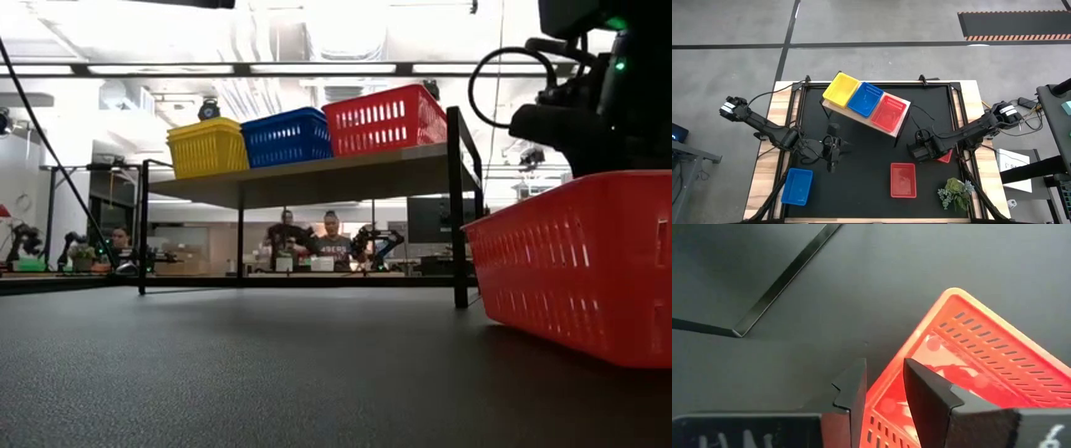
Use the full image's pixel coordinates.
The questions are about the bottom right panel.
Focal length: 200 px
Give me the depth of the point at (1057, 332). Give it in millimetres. 186 mm
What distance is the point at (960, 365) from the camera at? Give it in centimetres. 18.0 cm
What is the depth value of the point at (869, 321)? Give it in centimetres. 18.8 cm
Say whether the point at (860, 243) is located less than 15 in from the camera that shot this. Yes
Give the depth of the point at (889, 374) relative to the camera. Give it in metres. 0.125 m
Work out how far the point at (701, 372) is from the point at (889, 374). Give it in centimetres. 17.3 cm
